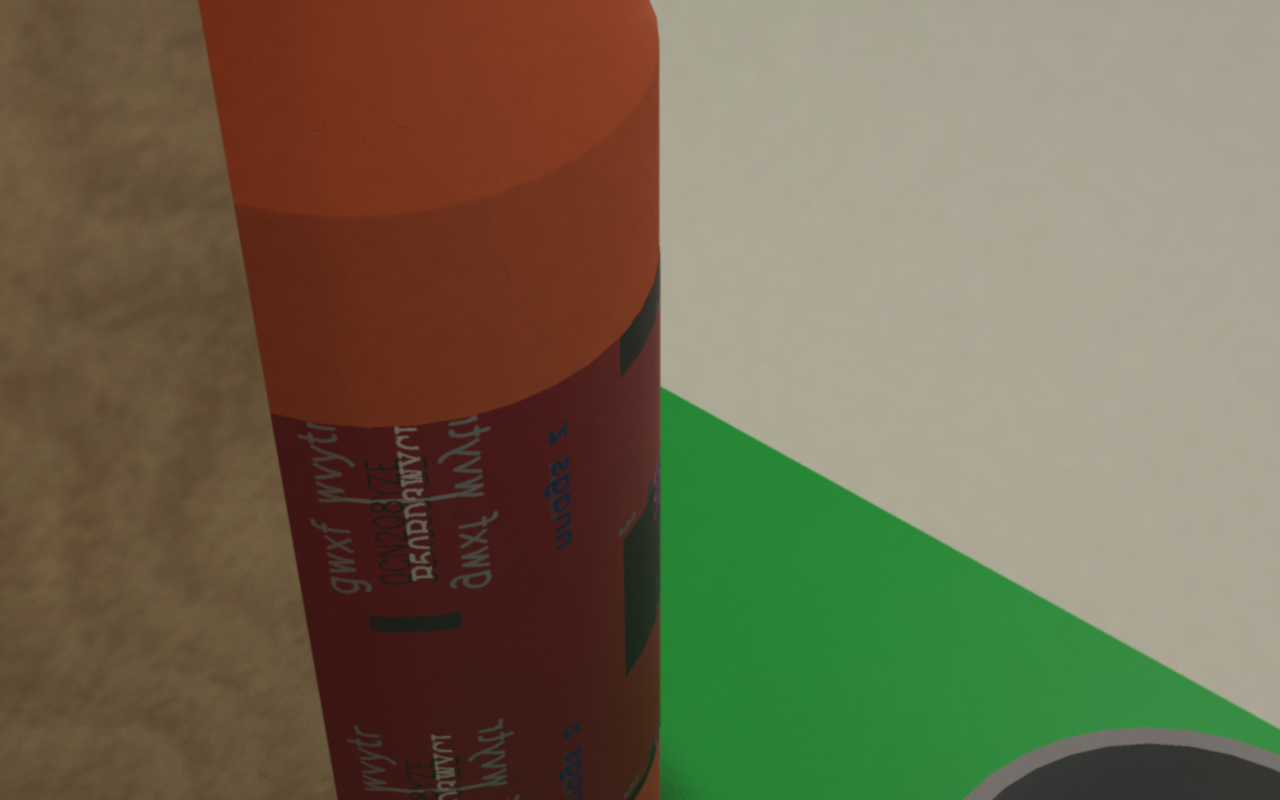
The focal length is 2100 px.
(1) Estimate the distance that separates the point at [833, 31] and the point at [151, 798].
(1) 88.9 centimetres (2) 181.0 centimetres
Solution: (2) 181.0 centimetres
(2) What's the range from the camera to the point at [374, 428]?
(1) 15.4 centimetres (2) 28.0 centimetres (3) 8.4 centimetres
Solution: (2) 28.0 centimetres
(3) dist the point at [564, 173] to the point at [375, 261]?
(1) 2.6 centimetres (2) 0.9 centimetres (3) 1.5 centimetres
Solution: (1) 2.6 centimetres
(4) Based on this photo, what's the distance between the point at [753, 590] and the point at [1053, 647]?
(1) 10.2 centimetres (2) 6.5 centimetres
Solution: (2) 6.5 centimetres
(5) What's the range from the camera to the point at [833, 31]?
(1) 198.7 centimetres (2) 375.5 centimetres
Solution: (1) 198.7 centimetres
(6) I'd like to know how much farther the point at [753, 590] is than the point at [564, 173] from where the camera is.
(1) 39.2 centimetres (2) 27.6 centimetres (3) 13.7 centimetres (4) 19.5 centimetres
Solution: (4) 19.5 centimetres
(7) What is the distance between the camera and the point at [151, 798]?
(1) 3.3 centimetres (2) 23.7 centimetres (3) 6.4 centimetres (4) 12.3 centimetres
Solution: (2) 23.7 centimetres
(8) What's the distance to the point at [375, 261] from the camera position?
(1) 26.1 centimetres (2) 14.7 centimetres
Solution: (1) 26.1 centimetres
